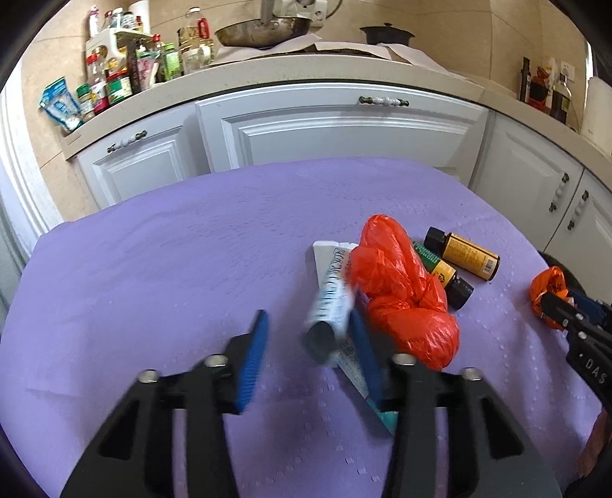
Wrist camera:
[request] the spot at pixel 235,146 further than 20 centimetres from cam
Return a boolean.
[reply] true
[request] farther from camera: the spot at pixel 383,125 or the spot at pixel 499,253? Tell me briefly.
[reply] The spot at pixel 383,125.
[request] Compute the norm of the vector from the spot at pixel 261,193 to the spot at pixel 121,257. Answer in a sentence.
[reply] It's about 17.9 centimetres.
[request] Tell me the distance from the viewpoint to the spot at pixel 261,193. Tell me briefly.
[reply] 25.8 centimetres from the camera.
[request] Please identify which of the spot at pixel 121,257 and the spot at pixel 152,182 is nearest the camera. Answer in a sentence.
[reply] It's the spot at pixel 121,257.
[request] Is the spot at pixel 284,446 nearer than 17 centimetres to the camera or not? Return a boolean.
[reply] true
